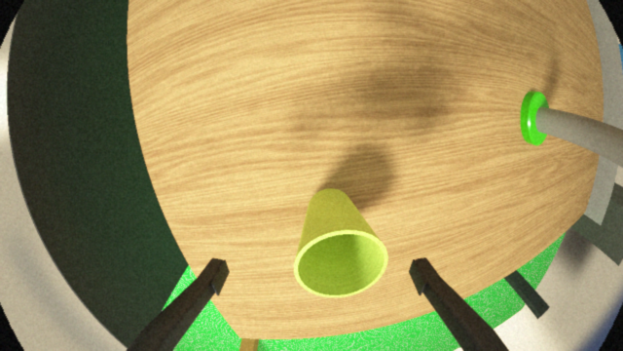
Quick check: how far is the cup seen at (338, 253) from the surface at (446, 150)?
About 177 millimeters.
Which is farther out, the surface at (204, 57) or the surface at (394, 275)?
The surface at (394, 275).
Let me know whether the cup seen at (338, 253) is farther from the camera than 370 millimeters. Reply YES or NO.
NO.
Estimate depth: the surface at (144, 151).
About 209 millimeters.
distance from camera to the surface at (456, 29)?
About 167 millimeters.
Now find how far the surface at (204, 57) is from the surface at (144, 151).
About 143 millimeters.
